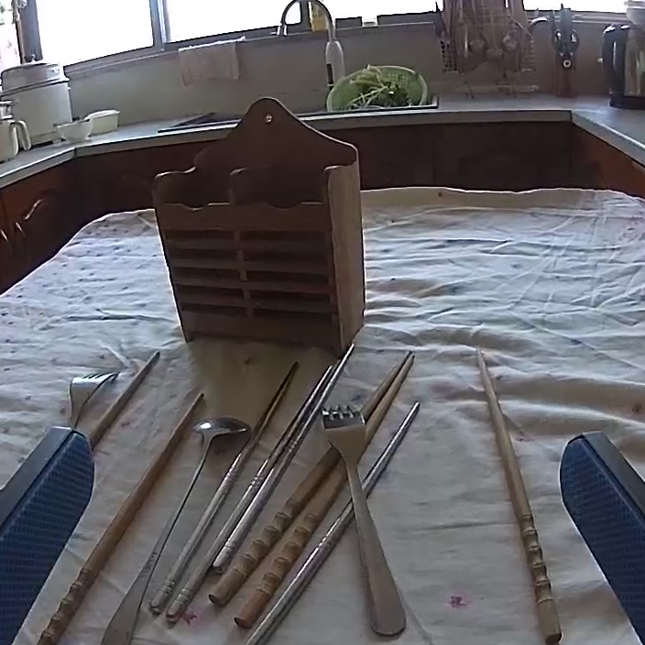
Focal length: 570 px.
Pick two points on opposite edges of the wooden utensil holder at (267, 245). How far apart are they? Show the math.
Physical span ≈ 19.2 cm
Opposite edges: (255, 102), (261, 342)
Span in the image = √((261 − 255)² + (342 − 102)²) = 240 px
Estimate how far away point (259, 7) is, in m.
2.055
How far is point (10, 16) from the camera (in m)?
2.082
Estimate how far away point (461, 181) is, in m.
1.418
